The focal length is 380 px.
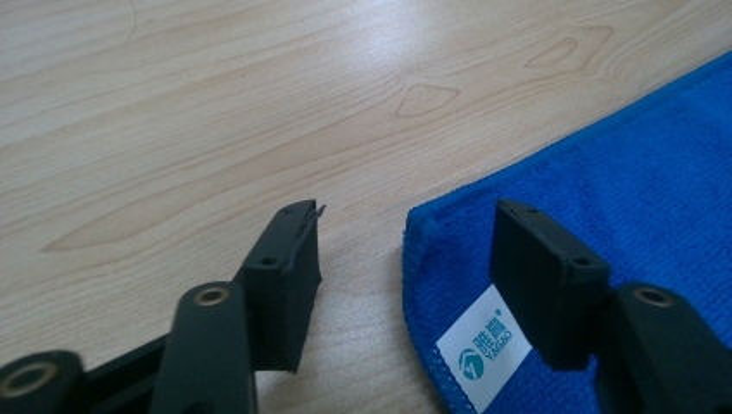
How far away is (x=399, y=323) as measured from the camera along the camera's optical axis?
111 mm

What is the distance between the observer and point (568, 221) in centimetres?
11.6

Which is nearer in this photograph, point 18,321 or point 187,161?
point 18,321

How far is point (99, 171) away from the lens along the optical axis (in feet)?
0.42

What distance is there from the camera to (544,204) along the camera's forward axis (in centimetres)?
11.9

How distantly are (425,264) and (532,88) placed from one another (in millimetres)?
107

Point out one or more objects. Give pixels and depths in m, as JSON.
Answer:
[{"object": "cloth", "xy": [624, 192], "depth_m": 0.138}]

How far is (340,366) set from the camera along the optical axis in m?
0.10

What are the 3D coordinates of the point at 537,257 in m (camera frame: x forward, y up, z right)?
(0.075, -0.010, 0.034)

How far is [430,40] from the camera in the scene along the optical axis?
0.17m

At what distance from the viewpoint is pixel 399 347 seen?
10.8cm

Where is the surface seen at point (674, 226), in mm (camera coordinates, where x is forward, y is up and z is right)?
(132, -7, 110)

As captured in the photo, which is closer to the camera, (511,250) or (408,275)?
(511,250)

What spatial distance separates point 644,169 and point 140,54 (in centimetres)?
20.8

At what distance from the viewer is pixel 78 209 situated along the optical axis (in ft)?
0.40

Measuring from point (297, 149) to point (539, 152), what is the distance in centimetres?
9.3

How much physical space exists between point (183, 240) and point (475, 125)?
0.378ft

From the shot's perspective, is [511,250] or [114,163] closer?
[511,250]
